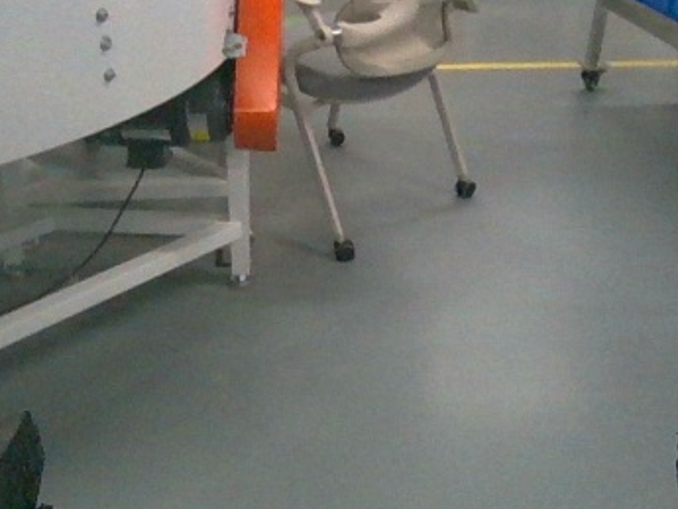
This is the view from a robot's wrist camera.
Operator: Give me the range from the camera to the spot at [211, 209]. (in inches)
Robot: I'd estimate 78.6 inches.
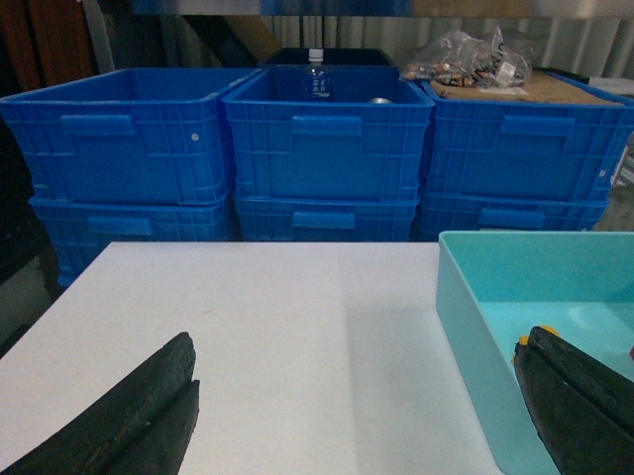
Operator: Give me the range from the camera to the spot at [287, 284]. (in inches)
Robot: I'd estimate 21.5 inches.
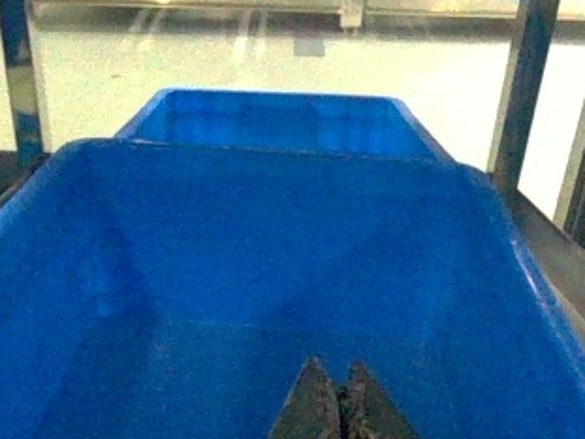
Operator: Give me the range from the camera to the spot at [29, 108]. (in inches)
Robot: I'd estimate 40.0 inches.
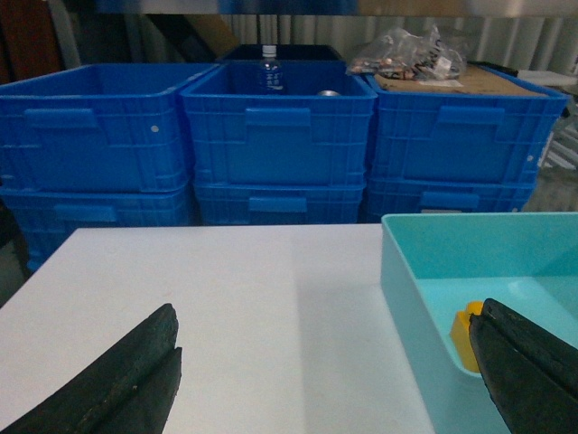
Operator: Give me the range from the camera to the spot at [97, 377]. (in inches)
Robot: I'd estimate 2.9 inches.
